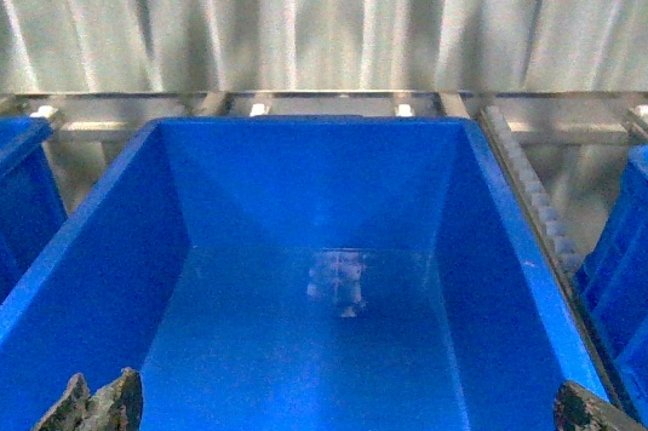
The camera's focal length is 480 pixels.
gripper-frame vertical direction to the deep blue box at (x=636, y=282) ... down
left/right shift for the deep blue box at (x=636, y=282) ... right: 279 millimeters
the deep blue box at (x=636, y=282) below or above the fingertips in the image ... above
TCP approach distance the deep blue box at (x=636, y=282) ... 290 millimeters
